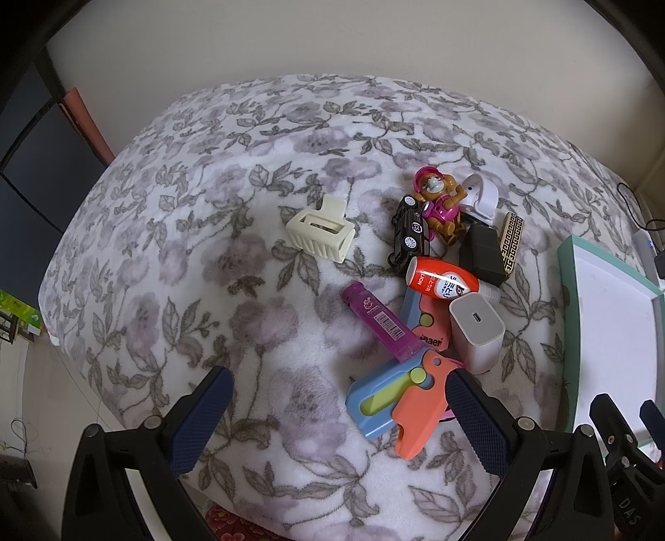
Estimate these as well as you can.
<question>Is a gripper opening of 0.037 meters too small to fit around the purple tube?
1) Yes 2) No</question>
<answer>2</answer>
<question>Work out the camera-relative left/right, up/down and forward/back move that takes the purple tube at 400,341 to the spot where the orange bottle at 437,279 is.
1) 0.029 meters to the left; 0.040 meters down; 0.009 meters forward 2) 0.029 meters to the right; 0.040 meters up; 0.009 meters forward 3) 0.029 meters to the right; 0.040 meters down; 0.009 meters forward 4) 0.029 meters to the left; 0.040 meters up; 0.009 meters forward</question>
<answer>2</answer>
